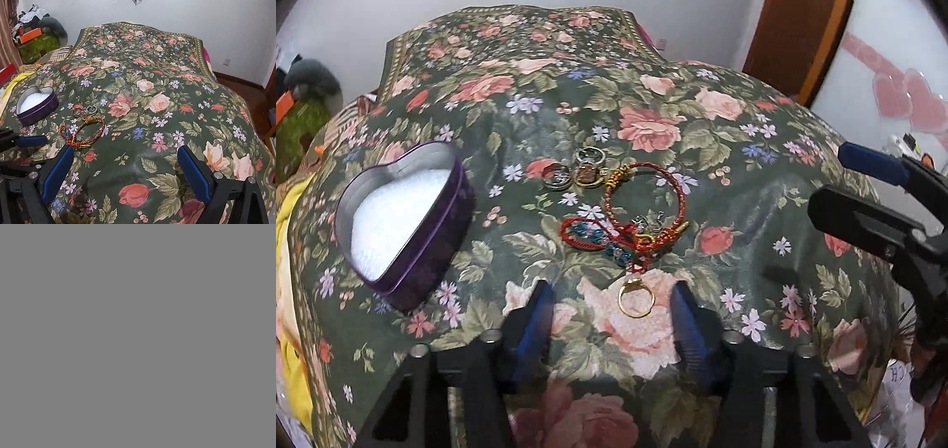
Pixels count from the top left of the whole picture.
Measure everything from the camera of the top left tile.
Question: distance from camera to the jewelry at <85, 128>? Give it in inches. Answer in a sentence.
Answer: Looking through the camera, the jewelry at <85, 128> is about 8.6 inches away.

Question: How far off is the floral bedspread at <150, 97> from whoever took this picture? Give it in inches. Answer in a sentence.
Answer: Measured from the camera, the floral bedspread at <150, 97> is 9.4 inches away.

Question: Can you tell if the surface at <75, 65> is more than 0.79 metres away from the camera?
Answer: Nope.

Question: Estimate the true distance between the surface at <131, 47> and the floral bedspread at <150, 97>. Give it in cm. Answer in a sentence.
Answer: The floral bedspread at <150, 97> lies at a distance from the surface at <131, 47> of about 46.3 centimetres.

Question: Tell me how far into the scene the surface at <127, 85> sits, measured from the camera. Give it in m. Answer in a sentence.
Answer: The depth of the surface at <127, 85> is 0.270 metres.

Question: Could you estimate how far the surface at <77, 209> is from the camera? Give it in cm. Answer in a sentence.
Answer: Looking through the camera, the surface at <77, 209> is about 10.4 centimetres away.

